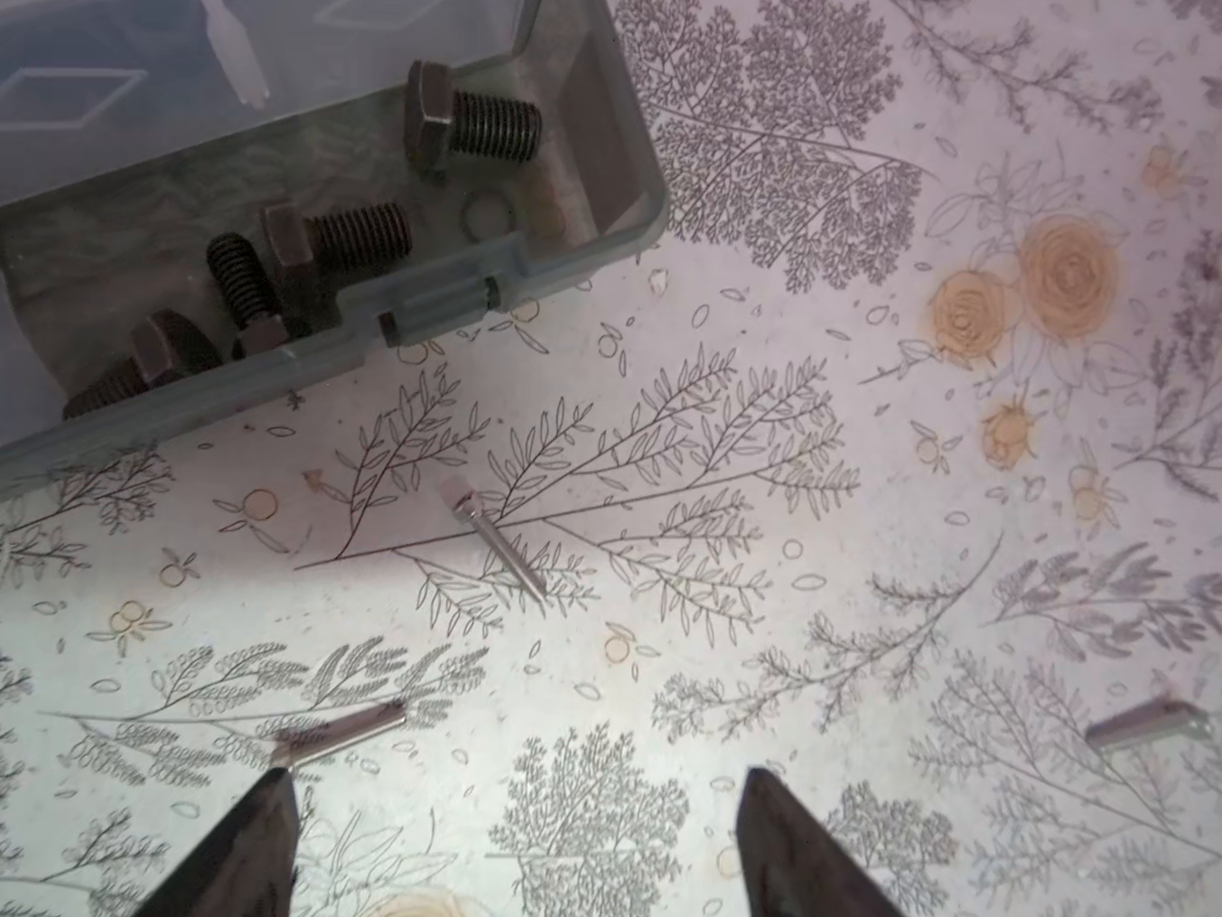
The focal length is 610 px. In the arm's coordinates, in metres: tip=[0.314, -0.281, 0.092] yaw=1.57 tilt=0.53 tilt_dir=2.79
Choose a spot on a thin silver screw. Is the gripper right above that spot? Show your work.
Thin silver screw: at (517, 564)
Spot straight below the gripper: (471, 648)
Error right in the image ≈ 0.013 m
Error up in the image ≈ 0.022 m
Image right, in the arm's axes = (cos(yaw), sin(yaw)) = (cos(1.57), sin(1.57)) = (0.001, 1.000)
Image up, in the arm's axes = (-sin(yaw), cos(yaw)) = (-1.000, 0.001)
Move = error right · image right + error up · image up = 0.013 · (0.001, 1.000) + 0.022 · (-1.000, 0.001) = (-0.022, 0.013) m
Goal = tip + move = (0.314, -0.281) + (-0.022, 0.013) = (0.292, -0.268) m
Distance to move = √((-0.022)² + 0.013²) = 0.026 m
Lined up (within 0.02 m)? 0.026 ≥ 0.02, so no
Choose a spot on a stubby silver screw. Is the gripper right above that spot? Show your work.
Stubby silver screw: at (339, 732)
Spot straight below the gripper: (471, 648)
Error right in the image ≈ -0.035 m
Error up in the image ≈ -0.019 m
Image right, in the arm's axes = (cos(yaw), sin(yaw)) = (cos(1.57), sin(1.57)) = (0.001, 1.000)
Image up, in the arm's axes = (-sin(yaw), cos(yaw)) = (-1.000, 0.001)
Move = error right · image right + error up · image up = -0.035 · (0.001, 1.000) + (-0.019) · (-1.000, 0.001) = (0.019, -0.035) m
Goal = tip + move = (0.314, -0.281) + (0.019, -0.035) = (0.333, -0.316) m
Distance to move = √(0.019² + (-0.035)²) = 0.040 m
Lined up (within 0.02 m)? 0.040 ≥ 0.02, so no
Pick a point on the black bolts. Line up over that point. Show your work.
Black bolts: at (474, 126)
Spot straight below the gripper: (471, 648)
Error right in the image ≈ -0.001 m
Error up in the image ≈ 0.129 m
Image right, in the arm's axes = (cos(yaw), sin(yaw)) = (cos(1.57), sin(1.57)) = (0.001, 1.000)
Image up, in the arm's axes = (-sin(yaw), cos(yaw)) = (-1.000, 0.001)
Move = error right · image right + error up · image up = -0.001 · (0.001, 1.000) + 0.129 · (-1.000, 0.001) = (-0.129, -0.001) m
Goal = tip + move = (0.314, -0.281) + (-0.129, -0.001) = (0.185, -0.282) m
Distance to move = √((-0.129)² + (-0.001)²) = 0.129 m
Lined up to begin with (within 0.02 m)? 0.129 ≥ 0.02, so no
